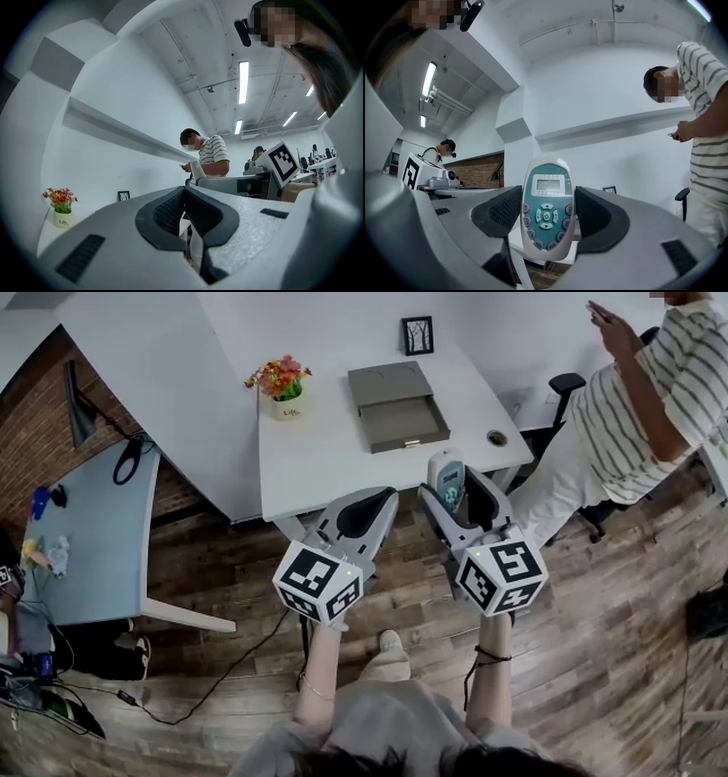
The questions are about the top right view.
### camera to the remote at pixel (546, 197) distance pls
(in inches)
Its depth is about 3.3 inches.

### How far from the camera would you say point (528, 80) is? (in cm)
Approximately 124.9 centimetres.

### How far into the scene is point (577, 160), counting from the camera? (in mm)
That's 839 millimetres.

